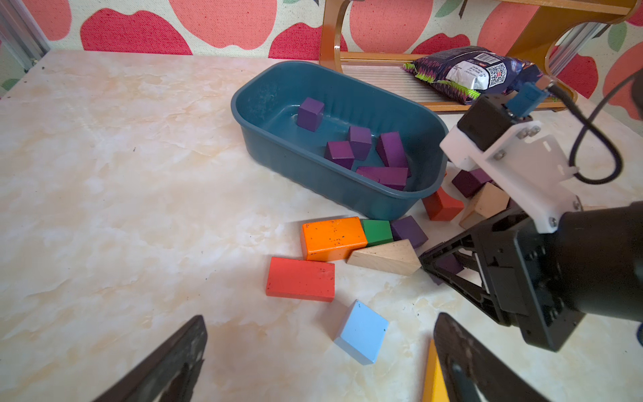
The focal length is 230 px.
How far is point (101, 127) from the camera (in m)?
0.290
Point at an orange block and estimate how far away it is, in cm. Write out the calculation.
Pixel: (329, 238)
Edges: (301, 244), (365, 235)
Size in the image = √((365 - 301)² + (244 - 235)²) = 65 px
Physical size ≈ 6.1 cm
Distance = focal length × physical size / size in the image = 230 × 6.1 / 65 = 21.6 cm
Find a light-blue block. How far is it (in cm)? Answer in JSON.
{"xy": [362, 330], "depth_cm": 17.0}
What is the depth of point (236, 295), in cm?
19.8
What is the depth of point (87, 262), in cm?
19.8
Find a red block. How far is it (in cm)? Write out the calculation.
Pixel: (298, 279)
Edges: (268, 276), (334, 283)
Size in the image = √((334 - 268)² + (283 - 276)²) = 66 px
Physical size ≈ 5.8 cm
Distance = focal length × physical size / size in the image = 230 × 5.8 / 66 = 20.2 cm
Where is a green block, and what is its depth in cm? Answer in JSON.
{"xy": [376, 228], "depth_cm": 23.8}
